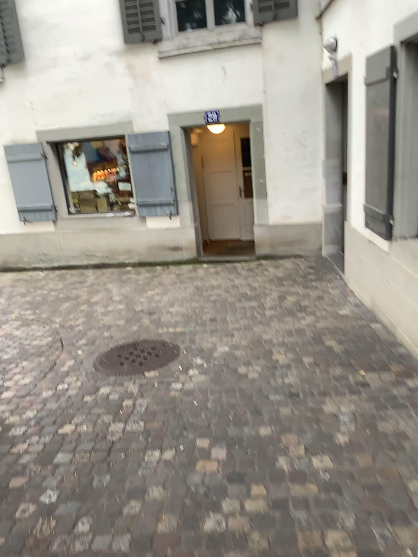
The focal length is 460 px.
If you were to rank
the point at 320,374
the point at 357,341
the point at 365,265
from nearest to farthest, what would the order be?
1. the point at 320,374
2. the point at 357,341
3. the point at 365,265

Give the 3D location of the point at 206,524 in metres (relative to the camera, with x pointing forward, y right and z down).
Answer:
(1.98, -0.01, 1.08)

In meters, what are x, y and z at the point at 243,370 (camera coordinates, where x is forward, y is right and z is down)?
(3.40, 0.26, 0.72)

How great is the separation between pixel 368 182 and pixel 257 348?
1.75 metres

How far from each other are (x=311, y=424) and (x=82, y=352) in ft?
7.48

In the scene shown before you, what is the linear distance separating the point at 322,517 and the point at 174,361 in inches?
76.5

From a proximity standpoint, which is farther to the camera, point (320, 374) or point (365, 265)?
point (365, 265)

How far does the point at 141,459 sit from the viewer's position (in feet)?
8.16

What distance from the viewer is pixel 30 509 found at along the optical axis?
7.25 feet

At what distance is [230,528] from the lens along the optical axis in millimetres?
1941

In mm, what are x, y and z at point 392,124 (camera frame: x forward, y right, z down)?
(3502, 1390, -1122)

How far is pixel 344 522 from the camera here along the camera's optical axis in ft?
6.21

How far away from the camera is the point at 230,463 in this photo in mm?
2363

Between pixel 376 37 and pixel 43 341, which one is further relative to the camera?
pixel 43 341

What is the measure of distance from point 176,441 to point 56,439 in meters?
0.76

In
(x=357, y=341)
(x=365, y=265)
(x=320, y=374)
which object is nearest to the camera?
(x=320, y=374)

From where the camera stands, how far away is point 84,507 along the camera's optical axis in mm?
2176

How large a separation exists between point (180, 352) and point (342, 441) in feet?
5.65

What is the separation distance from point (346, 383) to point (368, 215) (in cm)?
171

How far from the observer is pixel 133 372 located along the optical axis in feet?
11.8

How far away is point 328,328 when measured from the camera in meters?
3.97

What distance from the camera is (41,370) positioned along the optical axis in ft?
12.7

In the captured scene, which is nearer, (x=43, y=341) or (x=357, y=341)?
(x=357, y=341)
